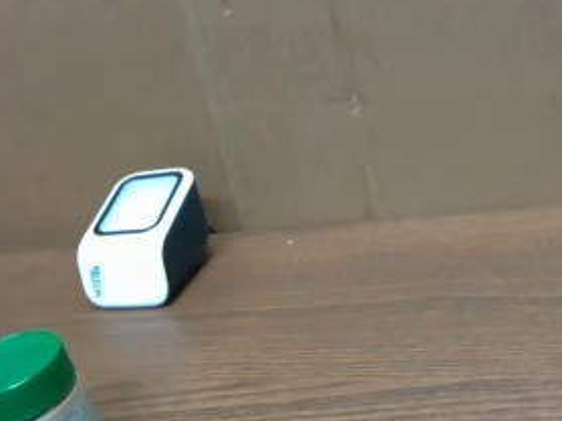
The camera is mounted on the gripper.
Would the green-lidded jar have to move leftward in the picture to reach its centre? Return JSON.
=> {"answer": "no"}
Suppose the green-lidded jar gets flicked horizontally so it leaves the picture as soon as possible. Does it go left or right? Return JSON.
=> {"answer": "left"}
If I pad the canvas so the white barcode scanner ends up centred, which side needs no padding, left or right? Return JSON.
=> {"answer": "right"}
Sweeping sideways from the photo's centre, which direction gets you to the edge without ever passing the white barcode scanner, left or right? Return JSON.
=> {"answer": "right"}
